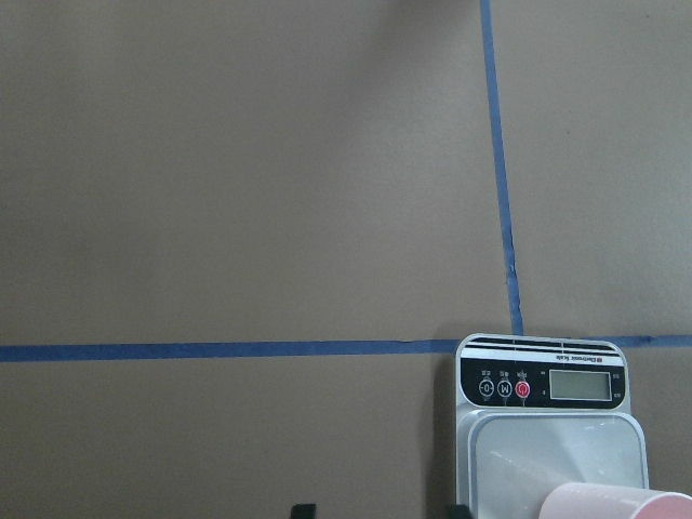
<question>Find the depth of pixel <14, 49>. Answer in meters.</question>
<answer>0.345 m</answer>
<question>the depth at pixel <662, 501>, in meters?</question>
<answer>0.275 m</answer>
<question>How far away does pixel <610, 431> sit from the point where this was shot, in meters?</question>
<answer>0.365 m</answer>
